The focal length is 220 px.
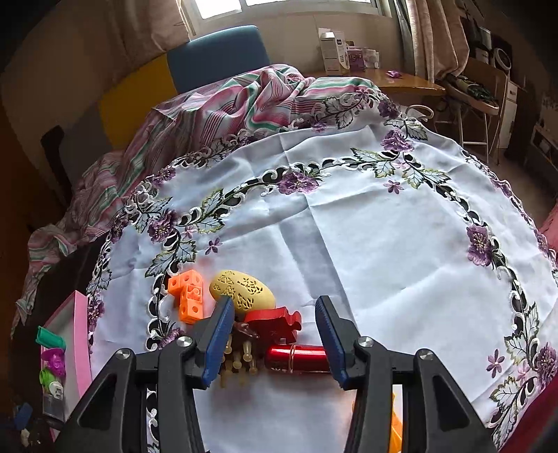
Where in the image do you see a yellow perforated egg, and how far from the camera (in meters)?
(244, 291), 0.198 meters

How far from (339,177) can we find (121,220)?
43.0 centimetres

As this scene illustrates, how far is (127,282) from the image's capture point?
274 millimetres

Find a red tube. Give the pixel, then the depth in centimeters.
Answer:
(296, 359), 15.1 centimeters

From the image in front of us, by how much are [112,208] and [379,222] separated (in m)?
0.671

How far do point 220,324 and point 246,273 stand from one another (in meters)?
0.149

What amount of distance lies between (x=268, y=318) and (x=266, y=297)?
2.8 centimetres

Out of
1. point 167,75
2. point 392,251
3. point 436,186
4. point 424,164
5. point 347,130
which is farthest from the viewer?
point 167,75

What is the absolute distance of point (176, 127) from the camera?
0.446 metres

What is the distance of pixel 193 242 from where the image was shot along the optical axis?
0.951 ft

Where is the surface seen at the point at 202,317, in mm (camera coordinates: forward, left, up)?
(211, 76, -79)

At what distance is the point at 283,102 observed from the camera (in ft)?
1.211

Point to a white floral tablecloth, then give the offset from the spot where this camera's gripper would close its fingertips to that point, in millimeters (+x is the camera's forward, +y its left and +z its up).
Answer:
(366, 227), offset (108, -108, 56)

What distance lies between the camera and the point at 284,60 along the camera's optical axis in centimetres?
74.5

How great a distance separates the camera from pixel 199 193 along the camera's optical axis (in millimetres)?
355

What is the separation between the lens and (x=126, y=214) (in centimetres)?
37.0

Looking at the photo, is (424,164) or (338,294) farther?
(424,164)

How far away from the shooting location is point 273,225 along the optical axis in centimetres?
27.2

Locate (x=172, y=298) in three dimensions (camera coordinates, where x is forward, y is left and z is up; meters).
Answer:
(0.243, 0.128, -0.069)

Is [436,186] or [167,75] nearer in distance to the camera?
[436,186]
